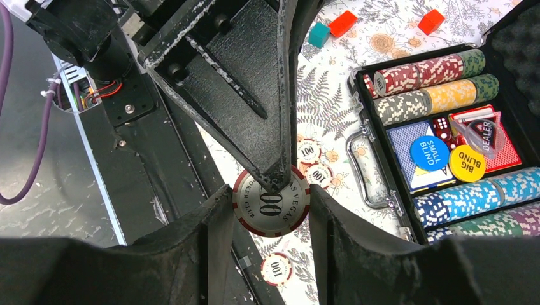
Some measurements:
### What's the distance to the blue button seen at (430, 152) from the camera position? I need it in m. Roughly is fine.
about 0.37 m

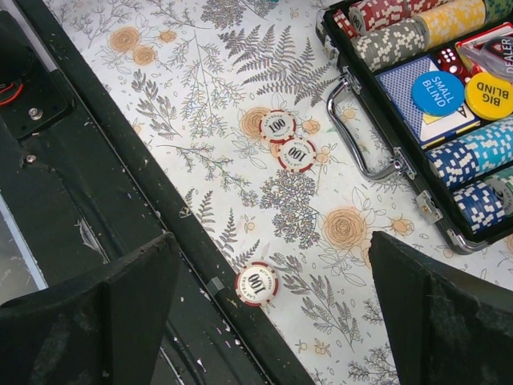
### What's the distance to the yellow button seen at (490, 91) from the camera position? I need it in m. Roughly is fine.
about 0.33 m

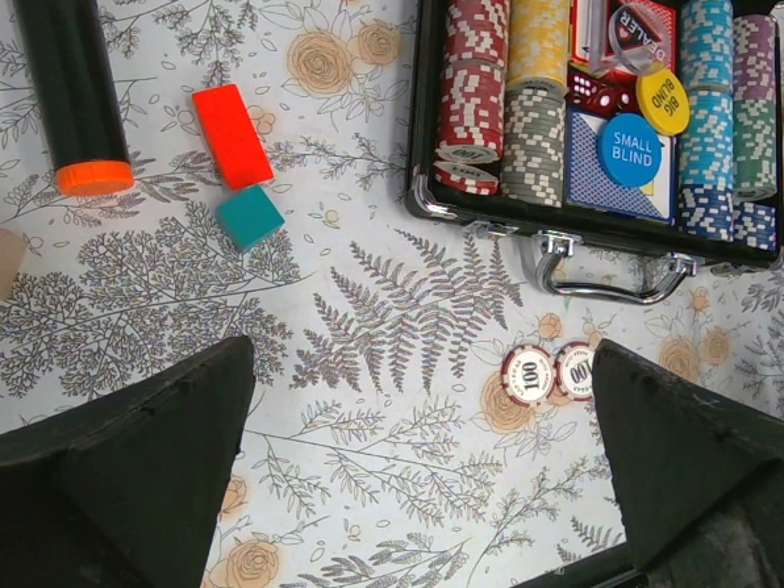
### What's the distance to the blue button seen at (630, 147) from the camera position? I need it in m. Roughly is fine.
about 0.38 m

